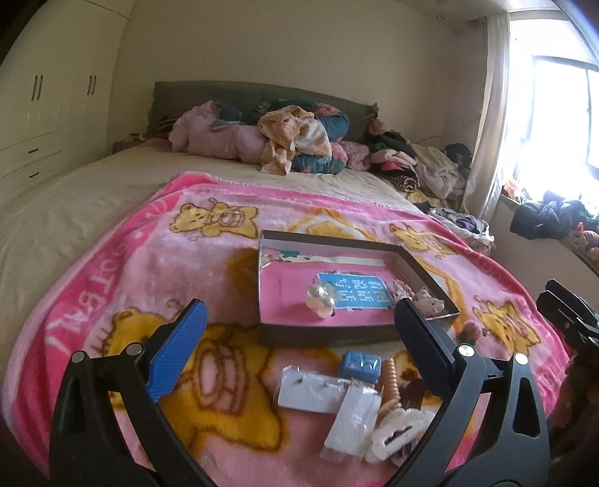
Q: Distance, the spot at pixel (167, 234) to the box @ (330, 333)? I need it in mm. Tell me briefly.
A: Close to 357 millimetres.
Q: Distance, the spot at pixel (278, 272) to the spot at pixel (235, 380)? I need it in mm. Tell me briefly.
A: Close to 199 millimetres.
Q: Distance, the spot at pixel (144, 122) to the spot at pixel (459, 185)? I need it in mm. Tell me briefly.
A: Close to 3104 millimetres.
